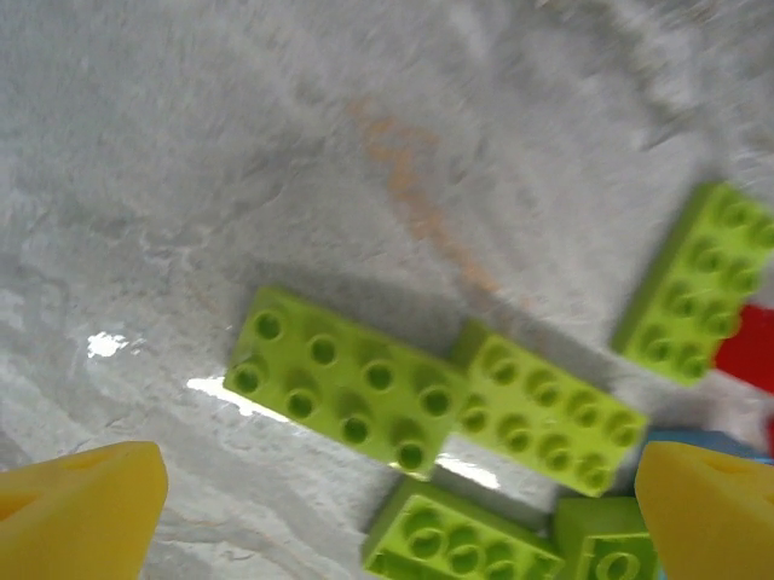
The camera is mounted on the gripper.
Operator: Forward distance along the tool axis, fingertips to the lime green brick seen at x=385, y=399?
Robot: approx. 1.3 inches
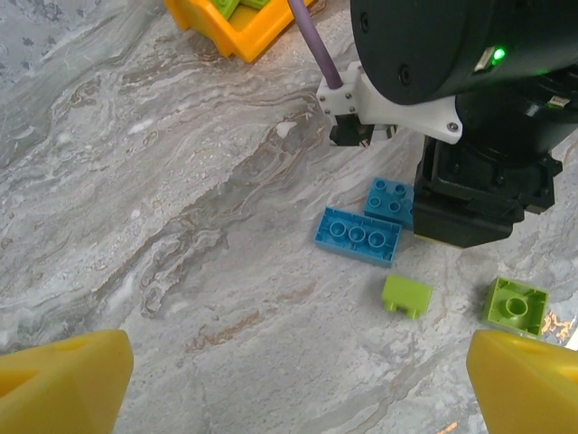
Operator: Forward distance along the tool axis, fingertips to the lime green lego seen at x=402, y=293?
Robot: approx. 5.6 inches
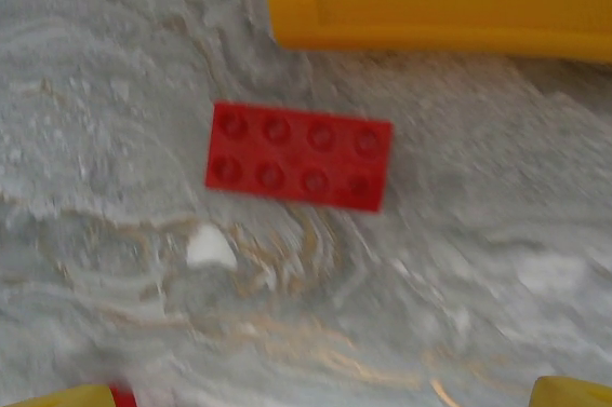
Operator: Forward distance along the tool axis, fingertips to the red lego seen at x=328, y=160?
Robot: approx. 2.9 inches
